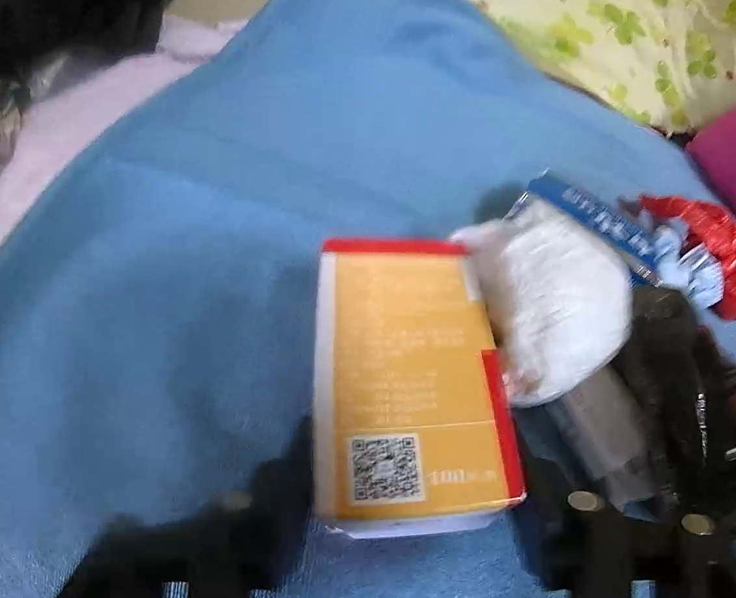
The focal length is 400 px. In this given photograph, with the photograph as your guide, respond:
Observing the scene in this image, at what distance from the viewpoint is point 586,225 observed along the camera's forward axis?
0.183m

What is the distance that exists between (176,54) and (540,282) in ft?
1.442

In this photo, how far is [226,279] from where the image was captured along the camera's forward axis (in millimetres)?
164

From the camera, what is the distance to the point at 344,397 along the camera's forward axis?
0.301 feet

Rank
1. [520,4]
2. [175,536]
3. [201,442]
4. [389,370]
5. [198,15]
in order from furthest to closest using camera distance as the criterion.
[520,4] → [198,15] → [201,442] → [389,370] → [175,536]

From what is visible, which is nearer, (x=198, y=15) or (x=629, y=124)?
(x=198, y=15)

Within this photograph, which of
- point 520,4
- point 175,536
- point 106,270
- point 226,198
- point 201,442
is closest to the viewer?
point 175,536

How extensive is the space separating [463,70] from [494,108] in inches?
3.44

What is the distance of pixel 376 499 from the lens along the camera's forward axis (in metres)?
0.077

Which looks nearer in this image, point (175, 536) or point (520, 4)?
point (175, 536)

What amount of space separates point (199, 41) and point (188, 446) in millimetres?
430

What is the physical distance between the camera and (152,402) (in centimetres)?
12.6

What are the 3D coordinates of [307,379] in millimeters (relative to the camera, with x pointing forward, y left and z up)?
(144, 23, -29)

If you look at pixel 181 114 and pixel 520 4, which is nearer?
pixel 181 114

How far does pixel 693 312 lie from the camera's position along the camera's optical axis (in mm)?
138

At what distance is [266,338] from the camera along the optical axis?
0.151m

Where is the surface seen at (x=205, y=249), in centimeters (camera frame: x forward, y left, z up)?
(17.1, 7.4, 2.3)

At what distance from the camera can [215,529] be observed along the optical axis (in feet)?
0.221

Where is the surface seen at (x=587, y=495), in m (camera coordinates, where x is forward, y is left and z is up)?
(0.072, -0.049, -0.044)

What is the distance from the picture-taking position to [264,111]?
257mm

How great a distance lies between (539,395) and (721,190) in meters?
0.639

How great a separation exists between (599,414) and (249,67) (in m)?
0.368

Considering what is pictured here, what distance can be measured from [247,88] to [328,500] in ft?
1.004
